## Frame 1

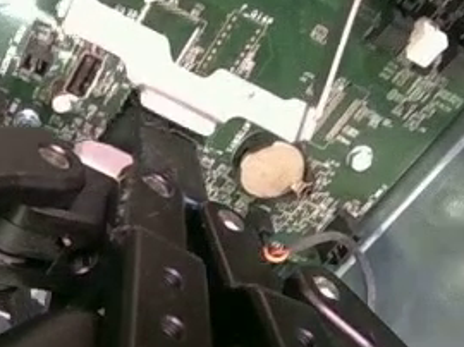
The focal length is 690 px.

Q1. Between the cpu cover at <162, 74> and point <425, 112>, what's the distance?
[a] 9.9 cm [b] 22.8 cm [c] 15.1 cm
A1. a

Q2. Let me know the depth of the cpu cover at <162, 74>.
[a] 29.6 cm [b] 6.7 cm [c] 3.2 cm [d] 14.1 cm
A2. d

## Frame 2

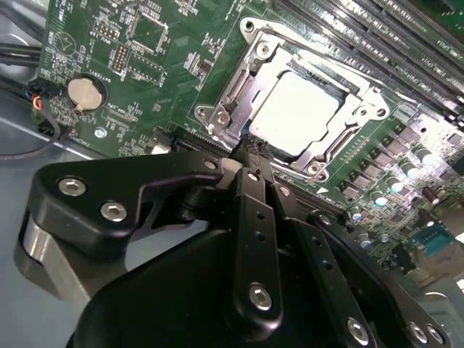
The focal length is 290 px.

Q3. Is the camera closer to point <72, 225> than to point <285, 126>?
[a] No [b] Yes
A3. b

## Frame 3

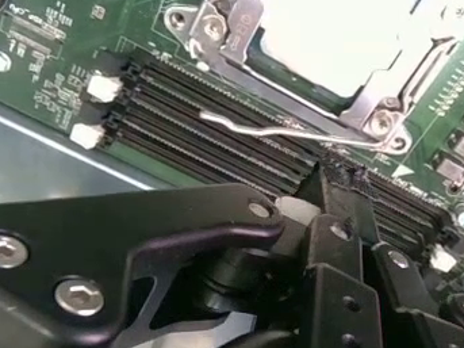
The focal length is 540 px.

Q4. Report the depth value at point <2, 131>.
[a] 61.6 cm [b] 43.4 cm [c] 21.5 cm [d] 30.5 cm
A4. c

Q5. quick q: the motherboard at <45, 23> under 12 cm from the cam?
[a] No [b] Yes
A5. a

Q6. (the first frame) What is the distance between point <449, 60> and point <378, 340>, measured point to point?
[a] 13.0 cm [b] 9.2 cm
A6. b

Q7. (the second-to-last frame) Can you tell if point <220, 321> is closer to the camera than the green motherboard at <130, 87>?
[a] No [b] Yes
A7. b

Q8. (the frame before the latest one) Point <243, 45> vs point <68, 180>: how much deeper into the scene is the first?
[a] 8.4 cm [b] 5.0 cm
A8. a

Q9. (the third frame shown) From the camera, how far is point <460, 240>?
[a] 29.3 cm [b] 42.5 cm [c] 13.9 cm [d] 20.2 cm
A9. d

